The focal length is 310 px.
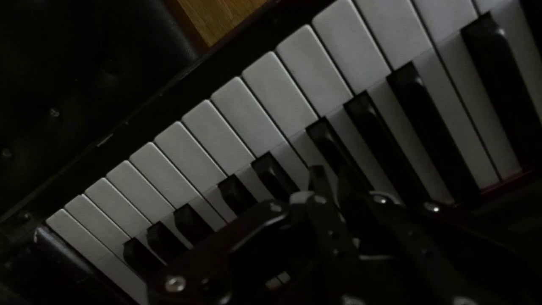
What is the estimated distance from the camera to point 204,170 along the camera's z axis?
0.667ft

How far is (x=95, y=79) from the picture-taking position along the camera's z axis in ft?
1.563

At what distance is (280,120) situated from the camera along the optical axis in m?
0.185

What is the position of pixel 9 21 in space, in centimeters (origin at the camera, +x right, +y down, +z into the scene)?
(-38.6, -19.4, 45.7)

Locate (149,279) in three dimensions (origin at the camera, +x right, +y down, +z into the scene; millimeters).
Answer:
(-95, 96, 238)

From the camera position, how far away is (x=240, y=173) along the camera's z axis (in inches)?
7.94

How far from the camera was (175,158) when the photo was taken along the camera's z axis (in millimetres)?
202

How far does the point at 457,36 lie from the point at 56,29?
519mm

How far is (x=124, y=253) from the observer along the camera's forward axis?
23.1 cm

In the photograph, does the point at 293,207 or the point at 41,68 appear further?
the point at 41,68

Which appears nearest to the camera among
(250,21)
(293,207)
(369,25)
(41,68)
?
(293,207)

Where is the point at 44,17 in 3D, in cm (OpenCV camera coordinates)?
(-33.0, -19.7, 45.0)

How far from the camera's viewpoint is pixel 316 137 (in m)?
0.182

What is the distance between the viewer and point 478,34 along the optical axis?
15.4cm

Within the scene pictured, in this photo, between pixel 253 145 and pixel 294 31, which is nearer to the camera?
pixel 294 31

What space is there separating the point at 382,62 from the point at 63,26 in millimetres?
480

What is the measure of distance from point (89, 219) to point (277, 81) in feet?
0.561

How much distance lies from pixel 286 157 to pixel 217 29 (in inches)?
31.25

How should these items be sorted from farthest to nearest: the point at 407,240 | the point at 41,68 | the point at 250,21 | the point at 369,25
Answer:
the point at 41,68
the point at 250,21
the point at 369,25
the point at 407,240

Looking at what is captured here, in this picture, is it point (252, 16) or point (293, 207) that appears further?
point (252, 16)

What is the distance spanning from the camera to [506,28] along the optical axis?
0.156m

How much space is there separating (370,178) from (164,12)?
0.394 meters

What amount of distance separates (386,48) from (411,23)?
1.6cm
